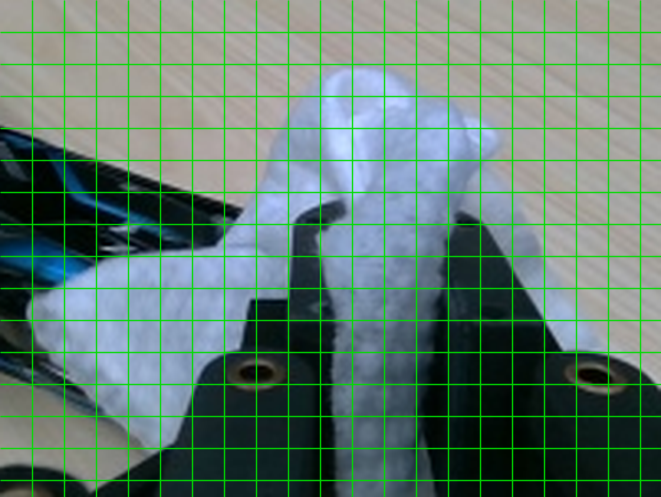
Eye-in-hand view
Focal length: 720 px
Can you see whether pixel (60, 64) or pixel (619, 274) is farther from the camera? pixel (60, 64)
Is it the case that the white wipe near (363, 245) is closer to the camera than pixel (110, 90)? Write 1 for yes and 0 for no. 1
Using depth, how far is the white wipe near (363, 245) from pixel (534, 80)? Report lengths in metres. roughly 0.200 m
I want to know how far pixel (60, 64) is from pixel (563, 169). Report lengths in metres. roughly 0.183 m
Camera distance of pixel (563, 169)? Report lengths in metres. roughly 0.232 m
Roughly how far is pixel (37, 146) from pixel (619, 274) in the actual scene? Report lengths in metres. roughly 0.158 m
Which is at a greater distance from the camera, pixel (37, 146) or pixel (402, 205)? pixel (37, 146)
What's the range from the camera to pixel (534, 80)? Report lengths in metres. roughly 0.261 m
